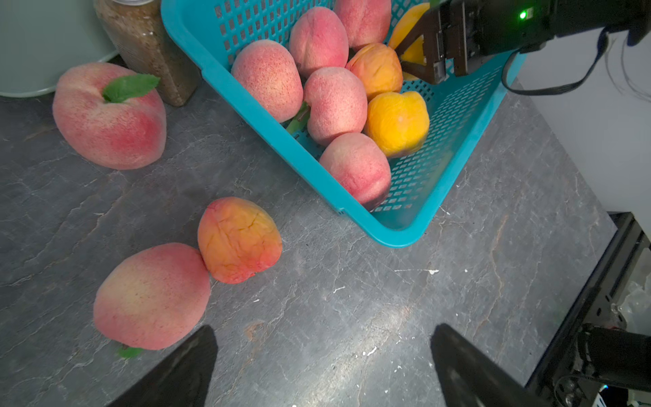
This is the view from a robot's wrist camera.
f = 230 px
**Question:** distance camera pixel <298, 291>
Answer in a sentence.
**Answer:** From where the picture was taken, pixel <298, 291> is about 9.8 in away.

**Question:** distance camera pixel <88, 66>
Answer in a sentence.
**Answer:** From where the picture was taken, pixel <88, 66> is about 7.0 in away.

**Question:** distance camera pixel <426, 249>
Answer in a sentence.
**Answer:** From where the picture was taken, pixel <426, 249> is about 12.1 in away.

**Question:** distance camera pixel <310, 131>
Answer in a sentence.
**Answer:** From where the picture was taken, pixel <310, 131> is about 10.2 in away.

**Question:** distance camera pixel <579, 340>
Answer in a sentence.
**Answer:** From where the picture was taken, pixel <579, 340> is about 12.9 in away.

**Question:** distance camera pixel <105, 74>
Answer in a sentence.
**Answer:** From where the picture was taken, pixel <105, 74> is about 7.1 in away.

